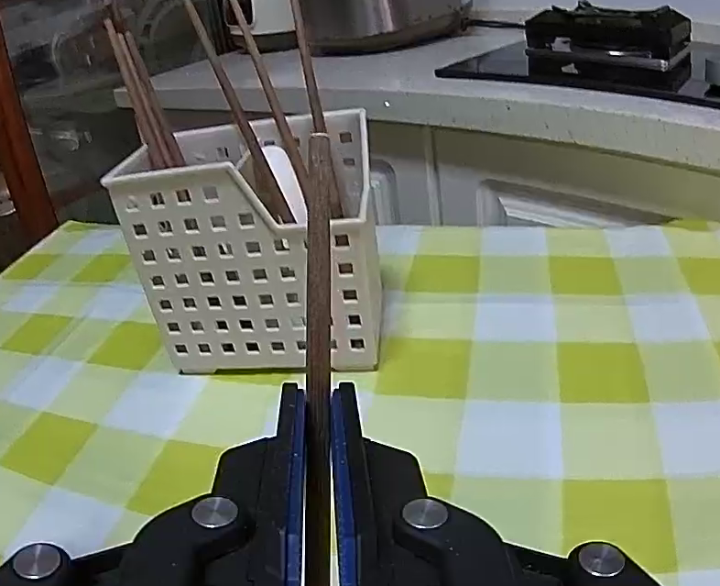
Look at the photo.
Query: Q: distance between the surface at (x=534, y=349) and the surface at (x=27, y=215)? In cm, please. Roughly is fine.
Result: 118 cm or so.
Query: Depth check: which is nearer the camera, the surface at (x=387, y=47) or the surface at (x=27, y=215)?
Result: The surface at (x=387, y=47) is closer to the camera.
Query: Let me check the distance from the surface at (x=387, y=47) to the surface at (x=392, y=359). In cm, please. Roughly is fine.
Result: Best guess: 71 cm.
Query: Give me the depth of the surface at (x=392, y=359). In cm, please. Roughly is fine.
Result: The depth is 37 cm.
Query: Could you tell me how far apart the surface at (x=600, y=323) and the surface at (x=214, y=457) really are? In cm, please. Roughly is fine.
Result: That's roughly 27 cm.
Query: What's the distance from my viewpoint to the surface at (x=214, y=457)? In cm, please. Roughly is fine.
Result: It's 31 cm away.
